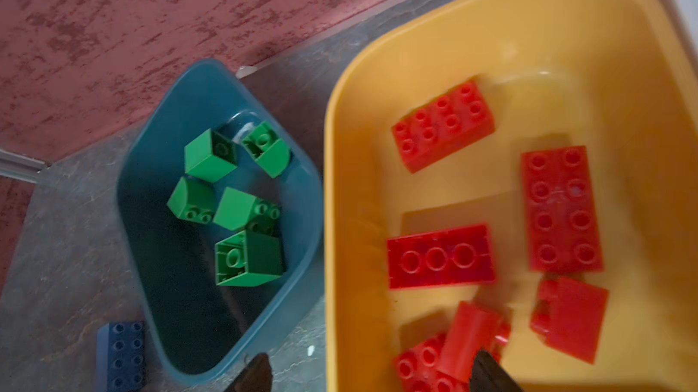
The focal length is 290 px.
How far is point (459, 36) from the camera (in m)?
0.177
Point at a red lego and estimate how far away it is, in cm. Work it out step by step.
Position in the image: (451, 122)
Endpoints: (429, 101), (454, 151)
Size in the image = √((454 - 429)² + (151 - 101)²) = 56 px
Actual size ≈ 3.7 cm
Distance = focal length × actual size / size in the image = 290 × 3.7 / 56 = 19.2 cm
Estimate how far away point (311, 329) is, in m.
0.229
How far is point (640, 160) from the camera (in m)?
0.140
